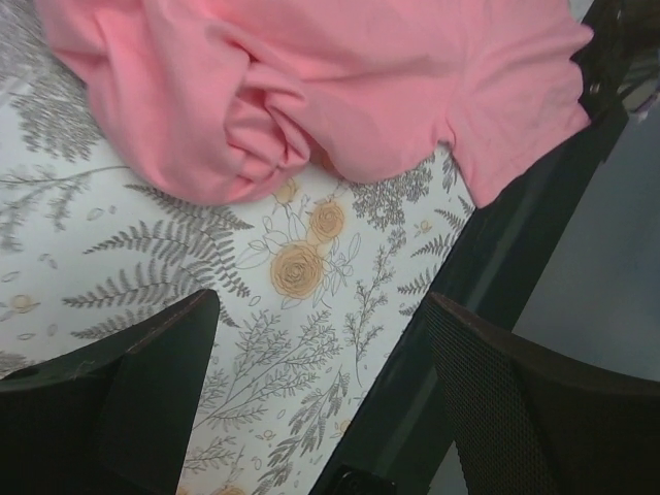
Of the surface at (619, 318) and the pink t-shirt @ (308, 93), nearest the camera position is the pink t-shirt @ (308, 93).
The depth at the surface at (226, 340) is 10.5 inches.
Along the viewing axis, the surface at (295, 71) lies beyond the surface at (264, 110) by 1.3 inches.
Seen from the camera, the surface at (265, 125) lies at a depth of 8.3 inches.
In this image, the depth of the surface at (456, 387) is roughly 4.5 inches.
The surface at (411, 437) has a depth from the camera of 14.3 inches.
